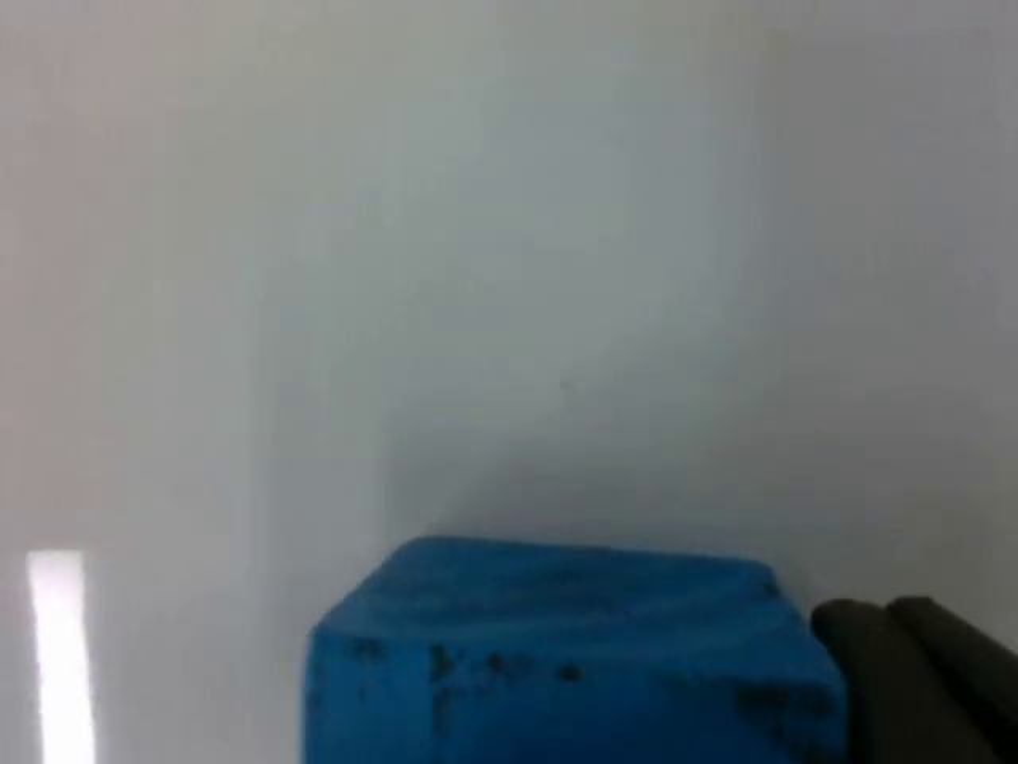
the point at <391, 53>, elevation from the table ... 0.0 inches
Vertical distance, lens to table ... 5.3 inches
